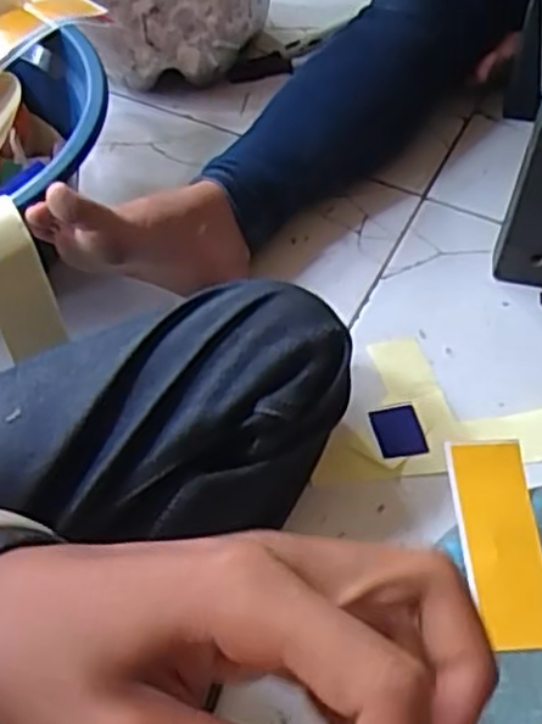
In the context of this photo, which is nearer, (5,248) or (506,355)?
(5,248)

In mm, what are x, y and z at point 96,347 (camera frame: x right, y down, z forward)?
(-112, -10, 527)

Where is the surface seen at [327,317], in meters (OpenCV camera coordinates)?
(0.038, -0.031, 0.549)

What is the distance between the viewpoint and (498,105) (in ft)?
2.762

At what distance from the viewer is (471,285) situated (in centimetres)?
71.6

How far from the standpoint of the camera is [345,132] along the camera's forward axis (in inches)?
29.18

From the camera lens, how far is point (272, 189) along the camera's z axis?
694 mm

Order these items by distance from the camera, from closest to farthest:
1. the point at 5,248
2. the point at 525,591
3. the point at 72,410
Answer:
1. the point at 525,591
2. the point at 72,410
3. the point at 5,248

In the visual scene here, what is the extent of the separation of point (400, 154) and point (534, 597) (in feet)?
1.681

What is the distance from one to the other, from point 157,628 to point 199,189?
0.504 metres

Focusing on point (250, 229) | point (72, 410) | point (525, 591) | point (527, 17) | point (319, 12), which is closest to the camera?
point (525, 591)

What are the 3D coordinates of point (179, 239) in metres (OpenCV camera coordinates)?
(-0.071, -0.097, 0.630)

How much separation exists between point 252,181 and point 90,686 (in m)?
0.542

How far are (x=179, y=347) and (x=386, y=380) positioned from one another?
206mm

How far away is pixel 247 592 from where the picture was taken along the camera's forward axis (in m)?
0.208

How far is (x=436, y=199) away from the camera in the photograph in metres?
0.786

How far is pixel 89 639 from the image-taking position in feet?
0.699

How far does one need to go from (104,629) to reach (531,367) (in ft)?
1.746

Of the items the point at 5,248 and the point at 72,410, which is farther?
the point at 5,248

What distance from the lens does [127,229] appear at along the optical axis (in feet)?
1.937

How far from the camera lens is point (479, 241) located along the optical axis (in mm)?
745

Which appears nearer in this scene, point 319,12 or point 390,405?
point 390,405

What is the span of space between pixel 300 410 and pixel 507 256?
0.287m
